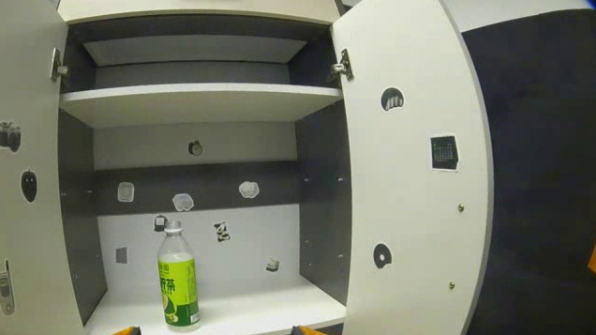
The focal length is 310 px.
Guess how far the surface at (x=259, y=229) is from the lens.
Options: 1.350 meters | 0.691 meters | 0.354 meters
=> 0.691 meters
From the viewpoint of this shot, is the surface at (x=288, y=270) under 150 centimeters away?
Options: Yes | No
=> Yes
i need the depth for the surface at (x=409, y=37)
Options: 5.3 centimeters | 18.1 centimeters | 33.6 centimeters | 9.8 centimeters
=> 33.6 centimeters
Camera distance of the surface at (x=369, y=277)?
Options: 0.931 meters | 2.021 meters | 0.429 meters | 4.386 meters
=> 0.429 meters
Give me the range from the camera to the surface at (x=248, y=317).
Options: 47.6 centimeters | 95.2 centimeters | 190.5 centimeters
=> 47.6 centimeters
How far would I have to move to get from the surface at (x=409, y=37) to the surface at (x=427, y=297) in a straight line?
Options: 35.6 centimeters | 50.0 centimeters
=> 35.6 centimeters
